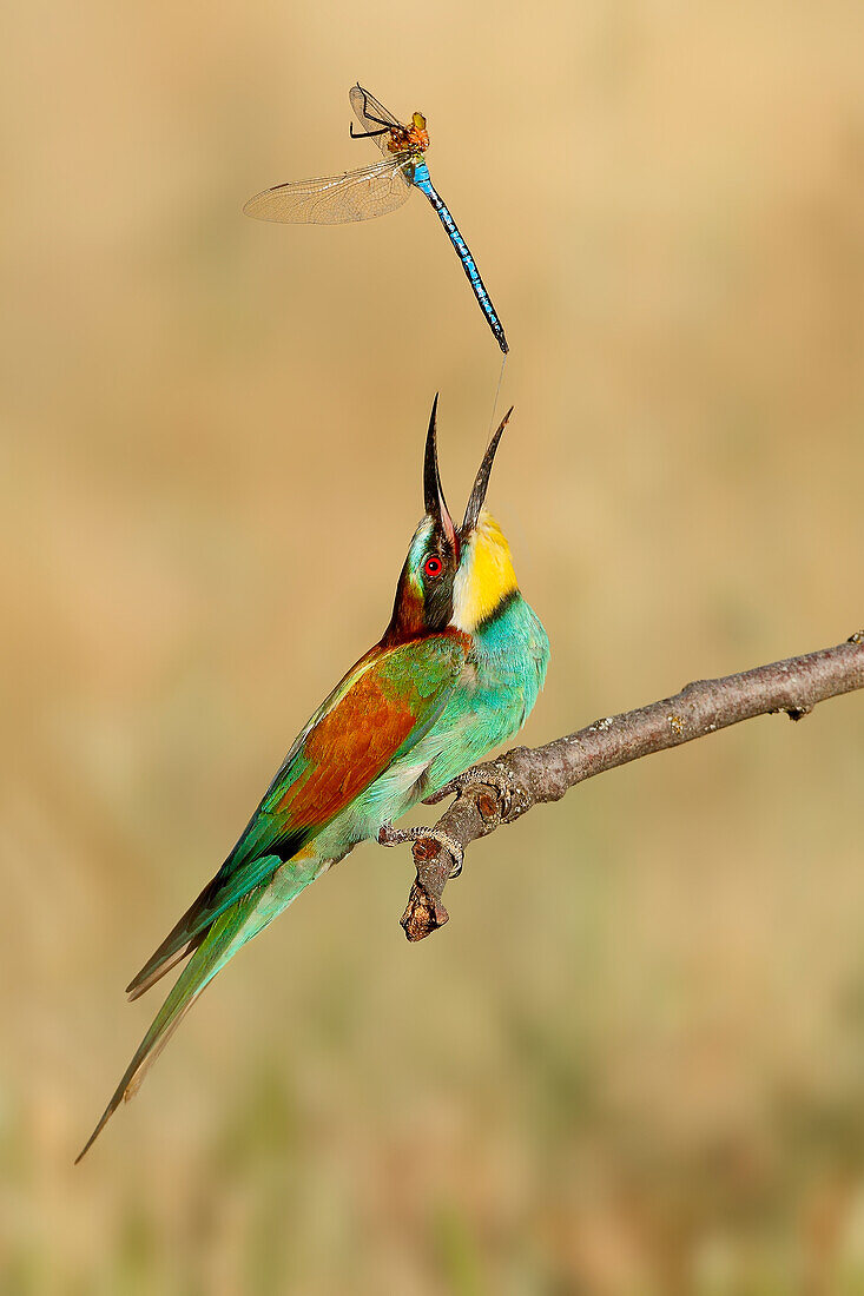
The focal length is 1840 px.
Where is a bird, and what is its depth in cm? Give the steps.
Position in the image: (373, 741)
Edge pixels: (81, 1156), (507, 415)
Apparent size = √((507 - 81)² + (1156 - 415)²) = 855 px
Real size ≈ 25.5 cm
Depth = focal length · real size / apparent size = 1840 · 25.5 / 855 = 54.9 cm
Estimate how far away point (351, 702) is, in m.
0.541
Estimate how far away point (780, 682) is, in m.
0.516
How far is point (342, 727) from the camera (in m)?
0.539
